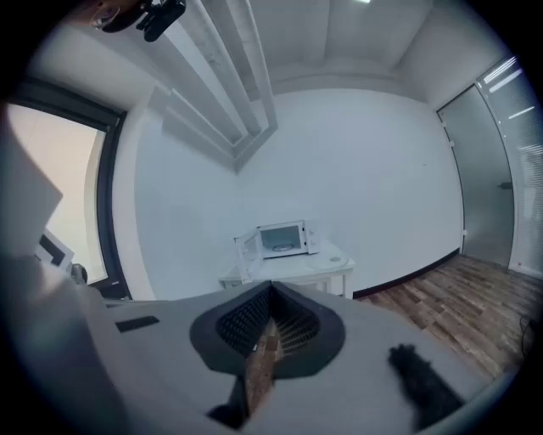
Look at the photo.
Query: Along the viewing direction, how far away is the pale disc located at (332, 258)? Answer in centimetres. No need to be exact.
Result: 73 cm
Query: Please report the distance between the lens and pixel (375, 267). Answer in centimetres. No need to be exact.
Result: 111 cm
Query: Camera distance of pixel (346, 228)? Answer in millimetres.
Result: 1144 mm
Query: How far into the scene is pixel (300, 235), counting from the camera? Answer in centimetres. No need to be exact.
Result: 87 cm
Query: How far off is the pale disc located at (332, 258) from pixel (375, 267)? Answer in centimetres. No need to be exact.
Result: 87 cm
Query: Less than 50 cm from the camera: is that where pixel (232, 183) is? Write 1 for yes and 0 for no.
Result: 0
